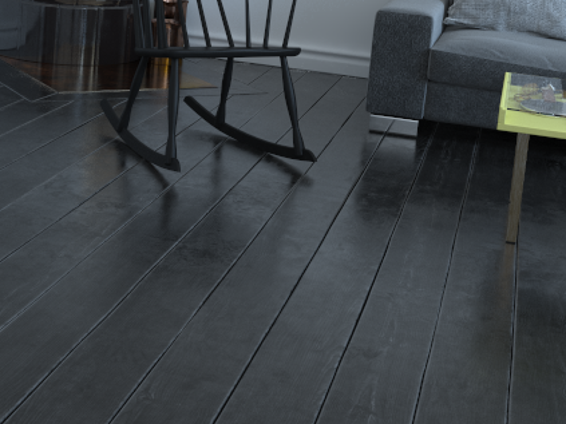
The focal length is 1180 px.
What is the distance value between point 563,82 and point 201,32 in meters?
5.95

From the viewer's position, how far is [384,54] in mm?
4474

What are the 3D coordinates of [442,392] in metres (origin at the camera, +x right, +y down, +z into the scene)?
(0.32, 0.35, 2.45)

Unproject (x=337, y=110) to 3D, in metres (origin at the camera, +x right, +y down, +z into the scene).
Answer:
(0.23, -0.42, 4.91)

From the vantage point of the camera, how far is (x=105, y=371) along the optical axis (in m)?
2.38

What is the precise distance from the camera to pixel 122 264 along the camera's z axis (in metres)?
2.95

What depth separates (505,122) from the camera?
10.8 feet

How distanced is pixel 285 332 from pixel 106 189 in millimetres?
1078

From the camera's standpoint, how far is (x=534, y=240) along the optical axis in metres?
3.46

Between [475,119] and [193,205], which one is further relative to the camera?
[475,119]

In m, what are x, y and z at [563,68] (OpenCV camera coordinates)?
(1.04, -0.53, 4.36)

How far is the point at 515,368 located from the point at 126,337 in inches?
32.5

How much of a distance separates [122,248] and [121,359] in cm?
66

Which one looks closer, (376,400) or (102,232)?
(376,400)

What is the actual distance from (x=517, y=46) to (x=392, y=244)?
1517mm

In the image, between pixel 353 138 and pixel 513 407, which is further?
pixel 353 138

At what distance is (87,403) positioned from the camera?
225 cm

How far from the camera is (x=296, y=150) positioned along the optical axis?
397 centimetres

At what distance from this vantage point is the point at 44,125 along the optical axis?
420 cm

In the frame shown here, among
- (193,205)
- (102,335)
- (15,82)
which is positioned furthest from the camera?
(15,82)

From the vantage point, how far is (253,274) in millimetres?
2972

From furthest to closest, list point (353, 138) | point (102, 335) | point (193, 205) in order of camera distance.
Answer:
point (353, 138) > point (193, 205) > point (102, 335)

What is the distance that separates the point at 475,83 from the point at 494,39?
0.26 m
